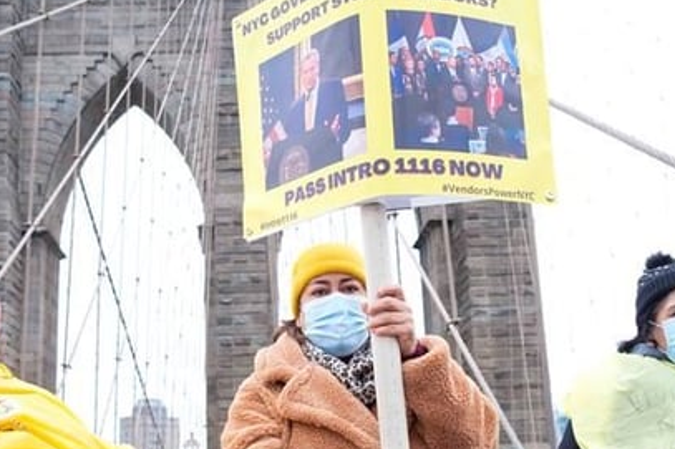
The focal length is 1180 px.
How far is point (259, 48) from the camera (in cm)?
238.7
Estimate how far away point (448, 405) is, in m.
2.160
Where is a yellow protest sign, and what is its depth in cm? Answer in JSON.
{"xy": [392, 86], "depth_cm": 217.9}
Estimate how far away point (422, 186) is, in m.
2.141
